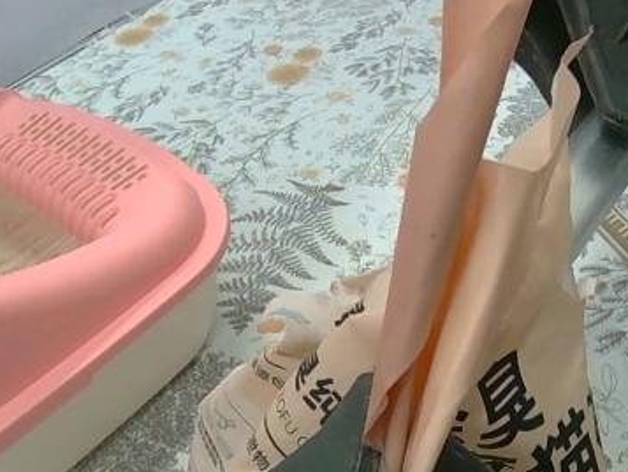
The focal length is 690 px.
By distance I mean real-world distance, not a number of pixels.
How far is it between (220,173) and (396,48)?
242 millimetres

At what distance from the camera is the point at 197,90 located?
2.243ft

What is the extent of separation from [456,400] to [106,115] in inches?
24.63

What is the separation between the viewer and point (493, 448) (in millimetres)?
152

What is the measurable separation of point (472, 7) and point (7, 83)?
76.4 centimetres

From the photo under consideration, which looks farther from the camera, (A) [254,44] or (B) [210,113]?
(A) [254,44]

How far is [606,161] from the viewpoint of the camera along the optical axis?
0.21 metres

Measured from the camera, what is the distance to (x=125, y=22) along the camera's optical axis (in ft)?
2.68

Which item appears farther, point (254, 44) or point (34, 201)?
point (254, 44)

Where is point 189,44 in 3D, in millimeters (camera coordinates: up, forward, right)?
(195, 758, -126)

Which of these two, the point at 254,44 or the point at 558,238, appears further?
the point at 254,44

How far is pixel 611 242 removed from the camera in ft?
1.49

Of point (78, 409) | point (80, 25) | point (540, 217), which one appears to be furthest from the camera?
point (80, 25)

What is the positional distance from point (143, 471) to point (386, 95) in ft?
1.30

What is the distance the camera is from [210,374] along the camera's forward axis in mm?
418

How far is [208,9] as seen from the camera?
2.688 ft

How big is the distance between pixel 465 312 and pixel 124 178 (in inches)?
14.02

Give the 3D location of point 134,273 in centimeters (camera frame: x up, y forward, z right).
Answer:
(-2.0, 35.3, -8.7)

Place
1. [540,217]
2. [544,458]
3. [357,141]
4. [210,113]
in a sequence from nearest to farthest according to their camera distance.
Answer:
[540,217] < [544,458] < [357,141] < [210,113]

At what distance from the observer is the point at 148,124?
0.65 m

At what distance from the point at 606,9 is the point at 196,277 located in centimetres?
23.1

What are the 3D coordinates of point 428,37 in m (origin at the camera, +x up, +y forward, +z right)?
(0.198, 0.711, 0.117)

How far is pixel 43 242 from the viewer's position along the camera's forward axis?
517mm
